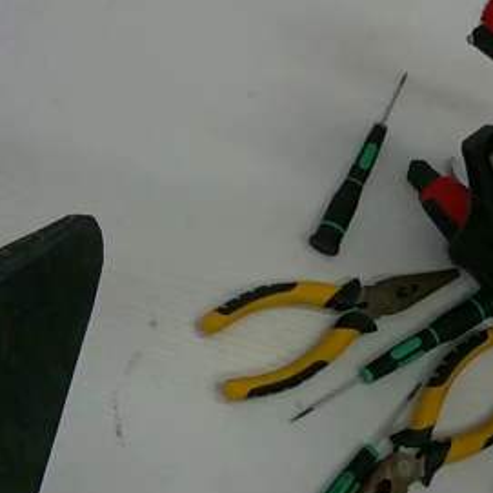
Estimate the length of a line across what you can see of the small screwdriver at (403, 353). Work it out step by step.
Actual span ≈ 14.3 cm
Opposite edges: (294, 421), (492, 299)
Span in the image = √((492 - 294)² + (421 - 299)²) = 233 px
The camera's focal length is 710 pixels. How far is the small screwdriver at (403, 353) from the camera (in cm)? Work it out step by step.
Distance = focal length × actual span / span in the image = 710 × 14.3 / 233 = 43.6 cm
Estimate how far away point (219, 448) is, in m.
0.371
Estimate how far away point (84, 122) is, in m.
0.407
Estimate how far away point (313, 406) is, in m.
0.394
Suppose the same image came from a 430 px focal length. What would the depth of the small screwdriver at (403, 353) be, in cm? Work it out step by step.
Distance = focal length × actual span / span in the image = 430 × 14.3 / 233 = 26.4 cm
